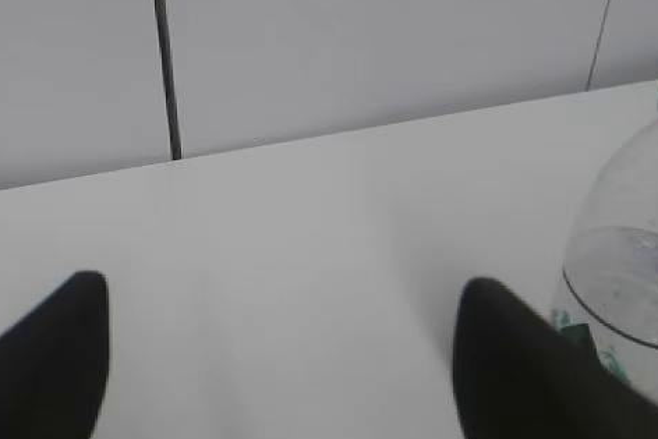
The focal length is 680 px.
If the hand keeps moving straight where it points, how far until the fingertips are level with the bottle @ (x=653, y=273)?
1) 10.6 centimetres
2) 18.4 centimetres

1) 10.6 centimetres

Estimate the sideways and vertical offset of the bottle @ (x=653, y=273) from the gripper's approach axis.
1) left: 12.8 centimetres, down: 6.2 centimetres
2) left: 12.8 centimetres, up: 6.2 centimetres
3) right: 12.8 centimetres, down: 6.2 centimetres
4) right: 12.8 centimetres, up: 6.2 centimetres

3) right: 12.8 centimetres, down: 6.2 centimetres

